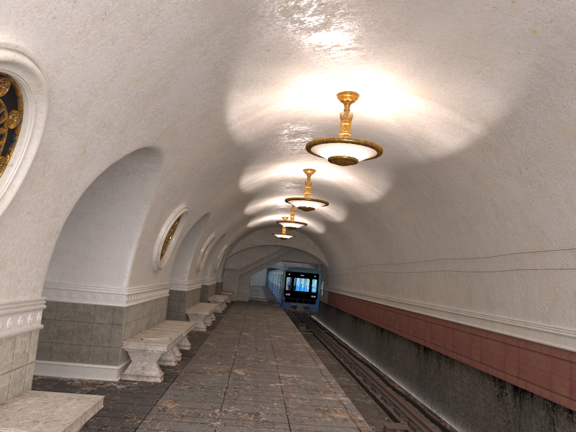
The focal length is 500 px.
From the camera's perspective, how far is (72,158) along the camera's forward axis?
12.6 feet

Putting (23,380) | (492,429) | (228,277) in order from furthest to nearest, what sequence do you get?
(228,277), (492,429), (23,380)

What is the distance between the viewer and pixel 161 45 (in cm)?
379

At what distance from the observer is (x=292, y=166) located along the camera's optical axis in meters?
11.0

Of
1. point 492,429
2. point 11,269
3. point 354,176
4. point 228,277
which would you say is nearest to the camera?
point 11,269

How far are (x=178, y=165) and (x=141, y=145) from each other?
1.59m

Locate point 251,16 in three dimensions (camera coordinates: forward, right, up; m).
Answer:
(4.15, -0.30, 1.66)

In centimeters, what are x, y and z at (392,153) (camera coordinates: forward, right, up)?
(855, 179, 107)

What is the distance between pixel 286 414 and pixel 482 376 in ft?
14.1

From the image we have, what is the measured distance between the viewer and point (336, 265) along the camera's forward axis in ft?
75.6

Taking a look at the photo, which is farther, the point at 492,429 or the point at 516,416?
the point at 492,429

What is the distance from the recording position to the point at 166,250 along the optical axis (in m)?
8.87

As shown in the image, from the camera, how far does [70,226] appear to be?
6.73 m

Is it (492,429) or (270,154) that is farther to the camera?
(270,154)

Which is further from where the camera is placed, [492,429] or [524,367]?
[492,429]

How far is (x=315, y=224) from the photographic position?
20513mm

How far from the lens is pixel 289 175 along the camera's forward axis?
12.0 metres

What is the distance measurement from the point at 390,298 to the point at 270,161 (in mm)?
6202

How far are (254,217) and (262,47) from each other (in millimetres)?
14297

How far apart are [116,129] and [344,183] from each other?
8.20 meters

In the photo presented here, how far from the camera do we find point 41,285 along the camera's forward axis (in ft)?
13.2

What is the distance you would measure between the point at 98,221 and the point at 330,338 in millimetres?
15148

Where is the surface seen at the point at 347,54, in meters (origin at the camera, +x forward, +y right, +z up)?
(5.38, 0.65, 1.74)
